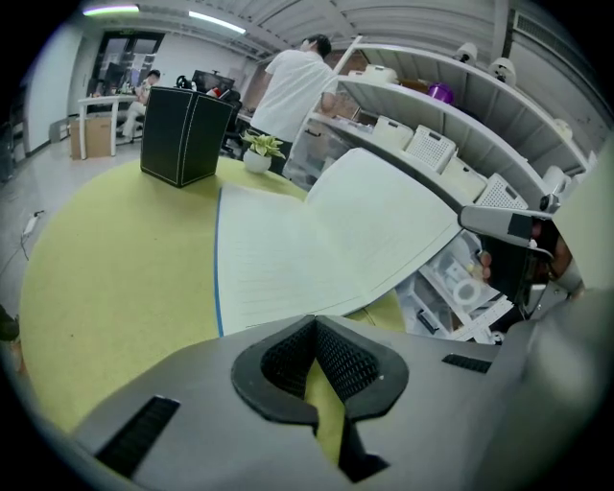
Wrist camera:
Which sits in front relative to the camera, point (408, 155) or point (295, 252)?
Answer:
Point (295, 252).
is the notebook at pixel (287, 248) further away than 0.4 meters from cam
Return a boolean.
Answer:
False
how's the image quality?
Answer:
a bit soft, with fisheye distortion and dark corners
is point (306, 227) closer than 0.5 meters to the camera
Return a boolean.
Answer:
True
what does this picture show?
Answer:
a fisheye view from a gripper over a yellow table with an open notebook, a black box and a little plant, in a room with shelves and people.
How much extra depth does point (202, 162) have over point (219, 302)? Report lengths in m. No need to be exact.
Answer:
0.07 meters.
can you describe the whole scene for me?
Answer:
an open notebook with pale pages lies on a yellow table, next to a black box with light stitching and a small potted plant. behind it a person in a white shirt stands by white shelves holding baskets and bins, and someone else sits further back in the room. the gripper's grey body and black jaws fill the bottom of the view.
